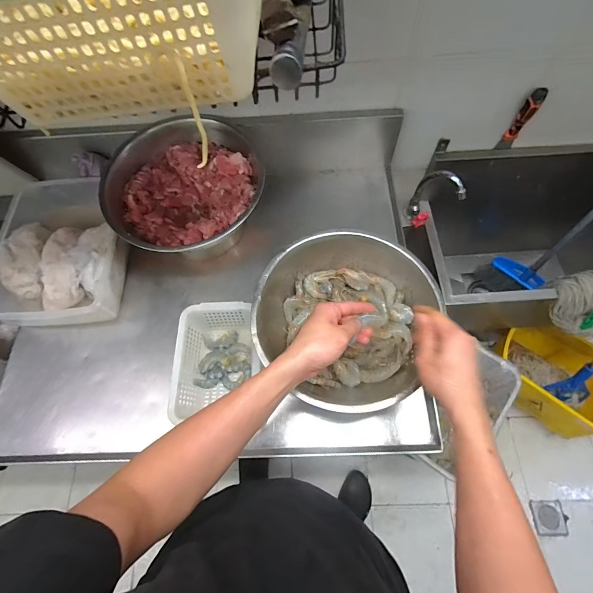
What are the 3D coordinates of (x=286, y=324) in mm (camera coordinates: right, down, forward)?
(-21, 56, 679)

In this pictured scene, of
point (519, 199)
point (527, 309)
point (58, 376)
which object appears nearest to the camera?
point (58, 376)

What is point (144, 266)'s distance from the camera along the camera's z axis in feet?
2.629

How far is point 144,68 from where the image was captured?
0.280 m

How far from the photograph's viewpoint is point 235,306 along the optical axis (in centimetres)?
67.1

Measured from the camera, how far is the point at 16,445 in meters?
0.661

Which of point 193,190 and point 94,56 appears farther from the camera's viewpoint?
point 193,190

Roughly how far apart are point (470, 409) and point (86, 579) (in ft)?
1.268

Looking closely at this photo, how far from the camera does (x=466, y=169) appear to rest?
933mm

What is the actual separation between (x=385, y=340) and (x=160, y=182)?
0.603 m

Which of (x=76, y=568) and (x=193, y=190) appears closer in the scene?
(x=76, y=568)

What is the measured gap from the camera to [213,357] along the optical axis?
67.9 centimetres

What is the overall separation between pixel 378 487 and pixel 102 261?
1250 millimetres

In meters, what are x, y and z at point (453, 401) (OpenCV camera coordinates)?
(0.188, 0.126, 0.403)

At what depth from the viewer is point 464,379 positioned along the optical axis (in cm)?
40.3

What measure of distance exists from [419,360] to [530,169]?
0.789m

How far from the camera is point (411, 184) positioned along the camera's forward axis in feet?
3.133

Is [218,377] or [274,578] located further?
[218,377]

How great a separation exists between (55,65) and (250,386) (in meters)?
0.362

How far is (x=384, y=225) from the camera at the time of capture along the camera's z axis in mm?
821

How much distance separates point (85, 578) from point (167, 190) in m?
0.722

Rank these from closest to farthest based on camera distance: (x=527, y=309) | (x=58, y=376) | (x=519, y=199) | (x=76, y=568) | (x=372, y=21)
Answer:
(x=76, y=568)
(x=372, y=21)
(x=58, y=376)
(x=519, y=199)
(x=527, y=309)

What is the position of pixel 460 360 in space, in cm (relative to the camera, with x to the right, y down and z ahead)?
(20.1, 7.8, 41.1)
